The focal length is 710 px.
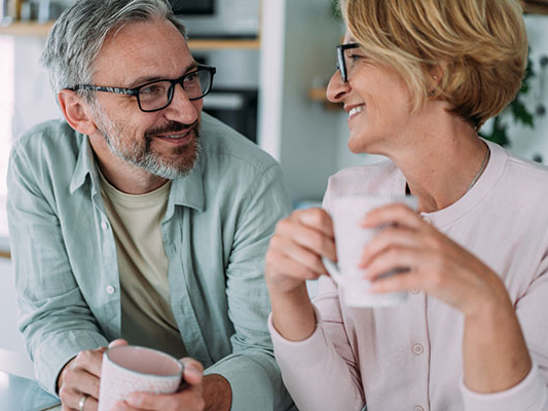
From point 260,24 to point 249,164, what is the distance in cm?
172

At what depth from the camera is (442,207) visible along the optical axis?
1.13 m

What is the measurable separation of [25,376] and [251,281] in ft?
1.45

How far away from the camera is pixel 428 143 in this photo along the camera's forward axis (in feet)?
3.62

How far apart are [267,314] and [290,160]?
1773 mm

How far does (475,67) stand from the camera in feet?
3.53

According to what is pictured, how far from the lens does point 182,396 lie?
81 cm

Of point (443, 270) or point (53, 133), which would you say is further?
point (53, 133)

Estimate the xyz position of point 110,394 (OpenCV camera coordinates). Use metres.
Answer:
(-0.18, 0.21, 0.78)

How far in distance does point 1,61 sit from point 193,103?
3228mm

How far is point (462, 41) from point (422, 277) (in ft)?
1.53

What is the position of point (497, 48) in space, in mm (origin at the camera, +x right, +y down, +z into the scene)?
(325, -229, 1048)

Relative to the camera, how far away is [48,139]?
157 centimetres

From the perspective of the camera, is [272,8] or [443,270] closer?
[443,270]

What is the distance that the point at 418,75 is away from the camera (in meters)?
1.04

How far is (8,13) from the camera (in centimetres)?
382

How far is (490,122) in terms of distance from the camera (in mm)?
2652

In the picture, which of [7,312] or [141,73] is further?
[7,312]

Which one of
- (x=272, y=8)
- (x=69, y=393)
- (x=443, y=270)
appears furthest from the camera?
(x=272, y=8)

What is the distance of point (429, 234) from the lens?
72 centimetres

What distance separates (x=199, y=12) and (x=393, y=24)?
2.42 metres

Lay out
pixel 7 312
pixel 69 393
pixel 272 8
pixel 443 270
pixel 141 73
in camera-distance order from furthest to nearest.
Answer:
1. pixel 272 8
2. pixel 7 312
3. pixel 141 73
4. pixel 69 393
5. pixel 443 270

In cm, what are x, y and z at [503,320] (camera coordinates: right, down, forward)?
(25, 13, 78)
